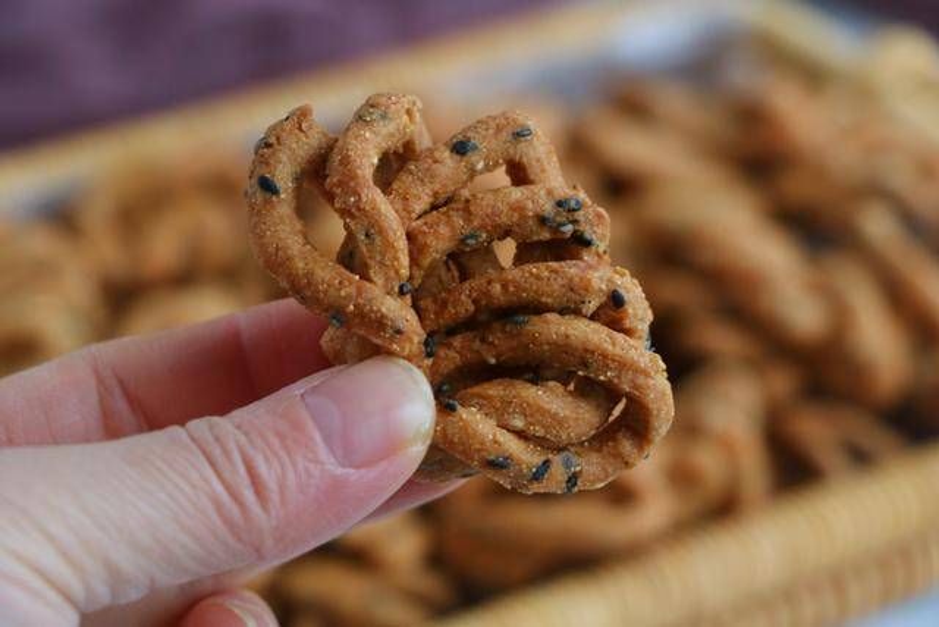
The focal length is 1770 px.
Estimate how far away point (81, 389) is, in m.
0.244
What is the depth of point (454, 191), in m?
0.203
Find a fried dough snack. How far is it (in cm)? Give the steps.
Location: (464, 297)
Opposite edges: (288, 118), (643, 455)
Size in pixels = √((643 - 288)² + (455 - 118)²) = 489 px
Real size ≈ 5.5 cm
Distance = focal length · real size / size in pixels = 1770 · 5.5 / 489 = 19.9 cm
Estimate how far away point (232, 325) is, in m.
0.248
